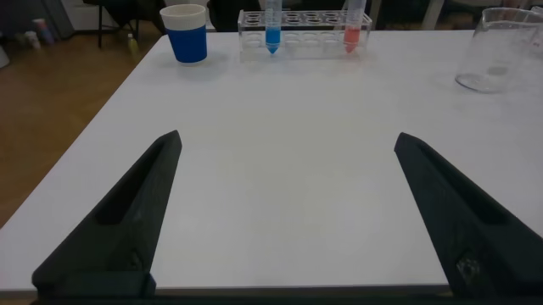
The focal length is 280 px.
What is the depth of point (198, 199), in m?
0.28
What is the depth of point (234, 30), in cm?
121.8
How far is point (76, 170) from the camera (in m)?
0.31
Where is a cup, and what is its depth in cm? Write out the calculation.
Position in the image: (183, 16)
Edge pixels: (168, 34), (205, 33)
Apparent size = √((205 - 168)² + (34 - 33)²) = 37 px
Physical size ≈ 6.3 cm
Depth = focal length · physical size / apparent size = 280 · 6.3 / 37 = 47.7 cm
